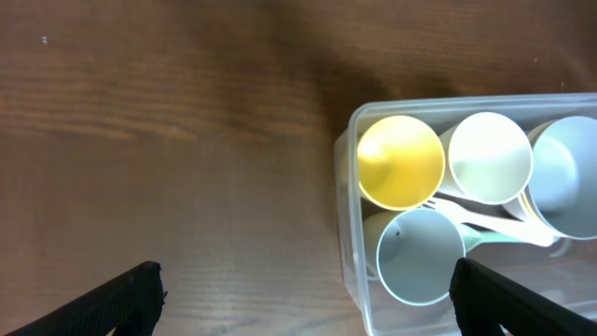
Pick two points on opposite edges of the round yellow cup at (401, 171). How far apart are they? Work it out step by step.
True span ≈ 7.7 cm
Edge pixels: (398, 115), (404, 209)
Apparent span = sqrt((404 - 398)^2 + (209 - 115)^2) = 94 px
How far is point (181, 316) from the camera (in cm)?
29.4
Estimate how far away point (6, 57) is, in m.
0.29
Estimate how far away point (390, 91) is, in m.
0.34
